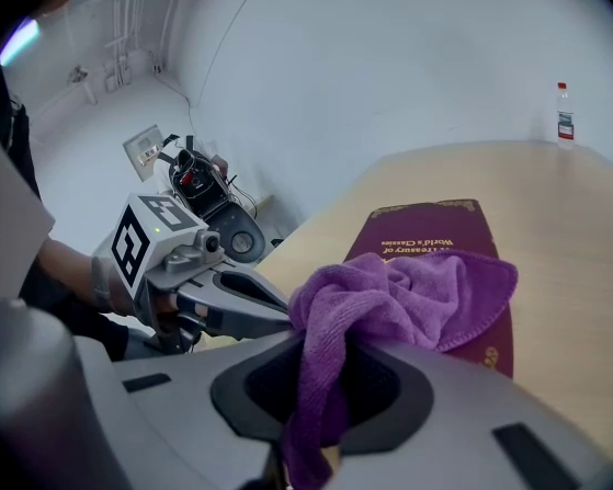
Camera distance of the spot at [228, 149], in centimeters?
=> about 171.1 centimeters
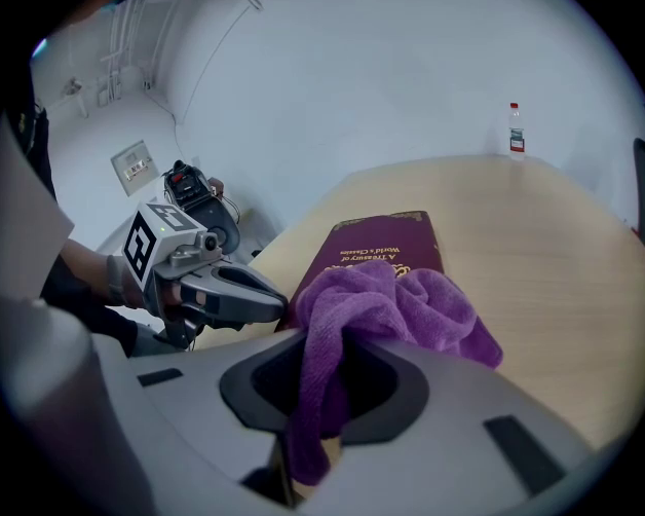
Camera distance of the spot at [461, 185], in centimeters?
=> about 31.1 centimeters
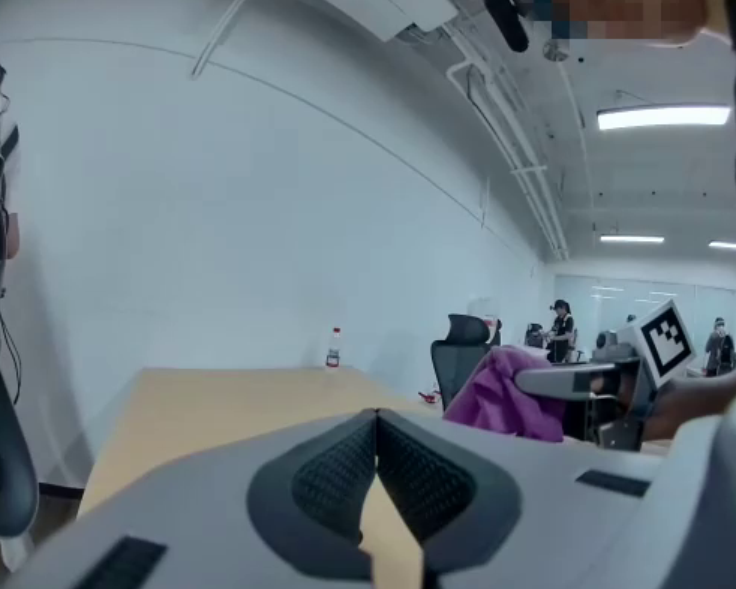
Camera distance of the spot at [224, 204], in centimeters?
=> about 85.9 centimeters
